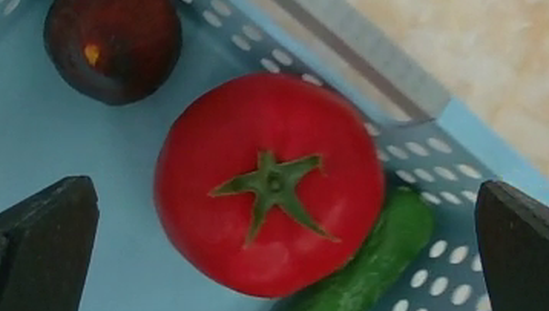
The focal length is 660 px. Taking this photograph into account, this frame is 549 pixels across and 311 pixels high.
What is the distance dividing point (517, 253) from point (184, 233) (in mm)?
126

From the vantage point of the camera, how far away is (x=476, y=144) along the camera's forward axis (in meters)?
0.220

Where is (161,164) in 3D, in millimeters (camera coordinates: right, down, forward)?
(-39, 3, 230)

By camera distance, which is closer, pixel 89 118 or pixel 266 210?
pixel 266 210

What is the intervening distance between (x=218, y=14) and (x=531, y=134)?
0.171 m

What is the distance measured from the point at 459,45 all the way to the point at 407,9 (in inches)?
1.24

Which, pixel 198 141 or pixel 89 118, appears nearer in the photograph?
pixel 198 141

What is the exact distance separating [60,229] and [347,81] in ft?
0.450

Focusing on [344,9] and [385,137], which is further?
[385,137]

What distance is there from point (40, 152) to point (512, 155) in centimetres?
17.7

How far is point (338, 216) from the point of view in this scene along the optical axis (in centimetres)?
22.5

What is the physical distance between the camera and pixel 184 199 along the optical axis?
222 millimetres

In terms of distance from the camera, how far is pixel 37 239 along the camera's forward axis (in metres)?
0.118

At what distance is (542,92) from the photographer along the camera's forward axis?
12.87 inches

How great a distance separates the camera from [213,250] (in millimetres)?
222

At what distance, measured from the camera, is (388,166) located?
0.281 m

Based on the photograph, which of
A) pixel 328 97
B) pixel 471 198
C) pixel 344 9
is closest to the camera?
pixel 344 9

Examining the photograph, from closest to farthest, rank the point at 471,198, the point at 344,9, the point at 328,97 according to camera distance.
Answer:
the point at 344,9 → the point at 328,97 → the point at 471,198

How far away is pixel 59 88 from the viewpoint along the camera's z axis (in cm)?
26.4

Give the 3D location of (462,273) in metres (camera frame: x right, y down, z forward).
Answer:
(0.072, 0.045, 0.255)

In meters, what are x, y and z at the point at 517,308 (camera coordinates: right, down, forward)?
(0.045, 0.028, 0.124)

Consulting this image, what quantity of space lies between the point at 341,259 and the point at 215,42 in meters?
0.107

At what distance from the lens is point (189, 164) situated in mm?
222
